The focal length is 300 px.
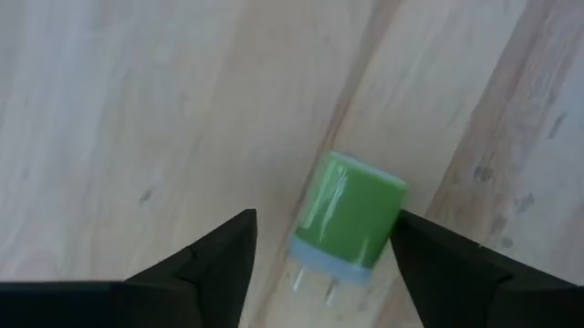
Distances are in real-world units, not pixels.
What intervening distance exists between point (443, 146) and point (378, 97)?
3.0cm

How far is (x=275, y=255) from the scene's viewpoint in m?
0.123

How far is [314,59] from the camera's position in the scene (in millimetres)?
111

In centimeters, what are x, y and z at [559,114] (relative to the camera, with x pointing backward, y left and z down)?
(-10.1, -9.2, -1.8)

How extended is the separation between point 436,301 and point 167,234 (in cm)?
10.7

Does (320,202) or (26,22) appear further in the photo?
(26,22)

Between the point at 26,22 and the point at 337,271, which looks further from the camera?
the point at 26,22

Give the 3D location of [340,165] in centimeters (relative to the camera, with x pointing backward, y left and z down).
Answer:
(-9.0, -1.4, -0.1)

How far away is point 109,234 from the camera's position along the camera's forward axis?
0.439 feet

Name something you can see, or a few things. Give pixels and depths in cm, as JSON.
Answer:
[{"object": "green charger plug", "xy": [349, 223], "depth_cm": 8.9}]

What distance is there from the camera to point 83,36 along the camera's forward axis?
0.406 ft

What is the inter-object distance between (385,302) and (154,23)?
0.481 ft

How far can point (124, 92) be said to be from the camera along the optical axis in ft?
0.407

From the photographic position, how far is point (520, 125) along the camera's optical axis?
4.08 inches

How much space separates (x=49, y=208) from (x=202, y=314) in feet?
0.401

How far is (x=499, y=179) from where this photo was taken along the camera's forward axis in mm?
107

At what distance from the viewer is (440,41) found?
0.342 ft
